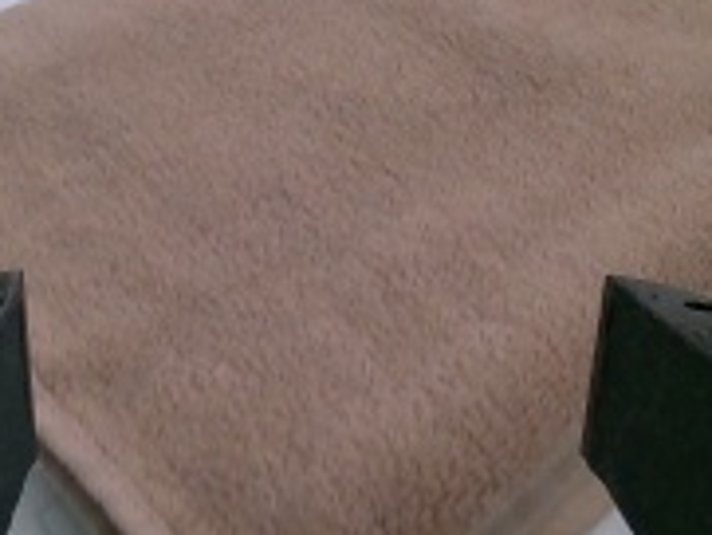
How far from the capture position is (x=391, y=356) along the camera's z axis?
0.183 metres

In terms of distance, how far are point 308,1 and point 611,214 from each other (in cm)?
10.8

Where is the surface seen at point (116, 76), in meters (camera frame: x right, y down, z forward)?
(-0.065, -0.052, 0.226)

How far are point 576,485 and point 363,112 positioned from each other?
107 millimetres

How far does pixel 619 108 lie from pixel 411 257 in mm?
83

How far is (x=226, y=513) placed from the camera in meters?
0.153

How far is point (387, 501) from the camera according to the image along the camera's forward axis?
0.158 meters

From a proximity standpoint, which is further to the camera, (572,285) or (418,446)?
(572,285)

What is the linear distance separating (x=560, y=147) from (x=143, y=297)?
0.379 ft

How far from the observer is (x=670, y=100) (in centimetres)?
24.8

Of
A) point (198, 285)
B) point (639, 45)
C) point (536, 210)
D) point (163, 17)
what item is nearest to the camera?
point (198, 285)

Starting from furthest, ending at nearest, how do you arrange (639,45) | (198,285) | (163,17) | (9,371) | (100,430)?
1. (639,45)
2. (163,17)
3. (198,285)
4. (100,430)
5. (9,371)

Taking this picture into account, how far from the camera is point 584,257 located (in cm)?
20.5

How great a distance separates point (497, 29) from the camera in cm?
26.1

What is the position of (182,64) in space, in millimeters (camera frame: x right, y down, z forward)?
(-48, -56, 233)

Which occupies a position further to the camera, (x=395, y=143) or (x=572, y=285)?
(x=395, y=143)

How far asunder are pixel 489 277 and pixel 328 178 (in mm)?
47

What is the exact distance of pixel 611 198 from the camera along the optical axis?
0.219 meters

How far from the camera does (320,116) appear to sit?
0.749 feet

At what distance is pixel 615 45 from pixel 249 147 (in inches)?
4.61

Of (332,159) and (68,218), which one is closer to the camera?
(68,218)

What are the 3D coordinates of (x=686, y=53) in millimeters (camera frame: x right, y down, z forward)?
(94, -62, 265)

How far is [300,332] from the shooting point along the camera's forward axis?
18.5 cm
